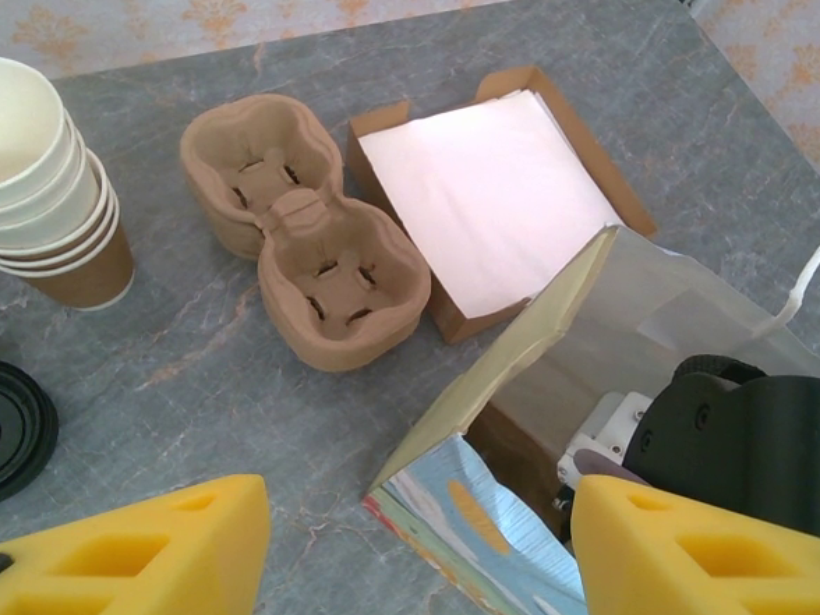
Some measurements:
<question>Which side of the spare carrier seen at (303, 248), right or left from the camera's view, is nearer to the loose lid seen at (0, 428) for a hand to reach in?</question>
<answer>left</answer>
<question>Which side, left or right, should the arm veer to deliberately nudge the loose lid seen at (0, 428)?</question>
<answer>left</answer>
